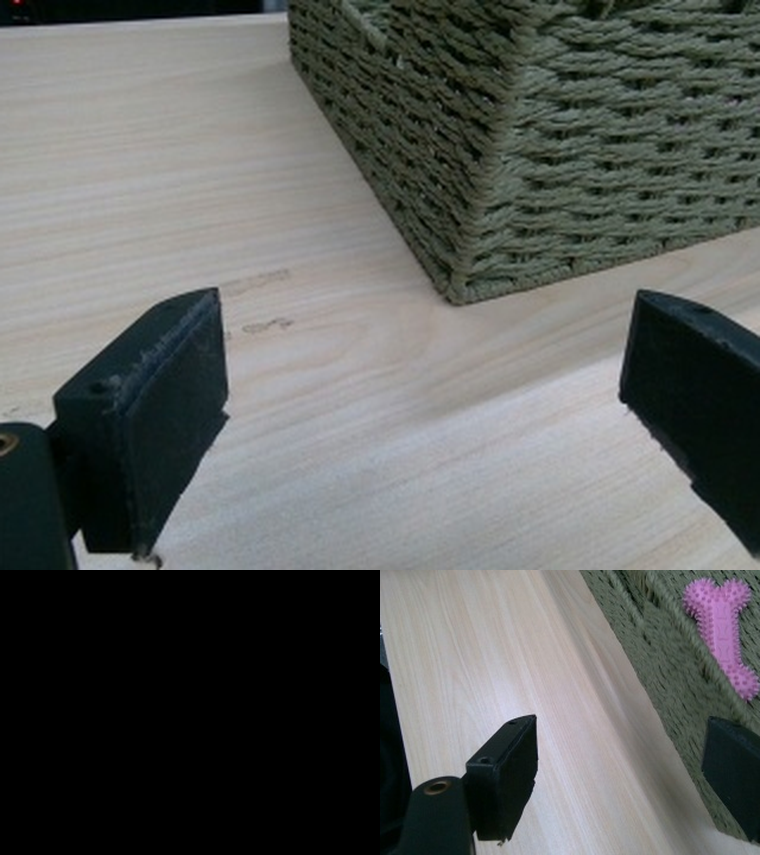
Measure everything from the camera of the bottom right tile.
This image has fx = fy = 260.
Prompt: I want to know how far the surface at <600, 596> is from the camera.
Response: About 0.258 m

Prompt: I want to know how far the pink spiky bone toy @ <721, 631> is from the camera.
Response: About 0.207 m

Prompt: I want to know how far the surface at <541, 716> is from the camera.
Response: About 0.256 m

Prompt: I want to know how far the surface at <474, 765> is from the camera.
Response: About 0.069 m

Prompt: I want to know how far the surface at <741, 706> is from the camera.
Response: About 0.083 m

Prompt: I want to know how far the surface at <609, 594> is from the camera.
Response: About 0.228 m

